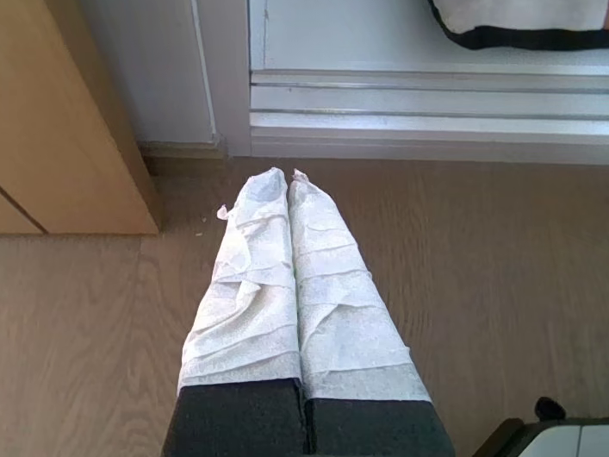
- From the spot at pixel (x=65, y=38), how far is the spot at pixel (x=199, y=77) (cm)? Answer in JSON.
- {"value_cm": 24.8}
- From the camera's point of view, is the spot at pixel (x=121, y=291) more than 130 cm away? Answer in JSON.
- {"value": false}
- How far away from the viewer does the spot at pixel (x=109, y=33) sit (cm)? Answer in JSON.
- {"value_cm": 51.3}
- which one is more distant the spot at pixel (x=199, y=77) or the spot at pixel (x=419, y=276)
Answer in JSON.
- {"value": "spot at pixel (x=419, y=276)"}
